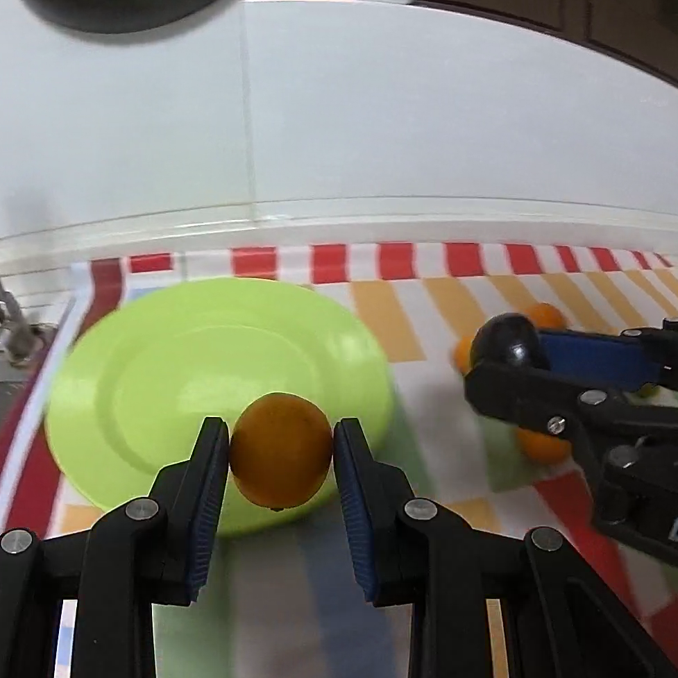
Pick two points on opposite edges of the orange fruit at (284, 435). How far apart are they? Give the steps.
Actual size: about 3.4 cm
Edges: (261, 505), (298, 396)
Size in the image = sqrt((298 - 261)^2 + (505 - 396)^2) = 115 px
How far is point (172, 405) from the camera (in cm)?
26.3
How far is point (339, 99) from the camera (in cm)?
32.8
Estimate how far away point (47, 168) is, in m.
0.332
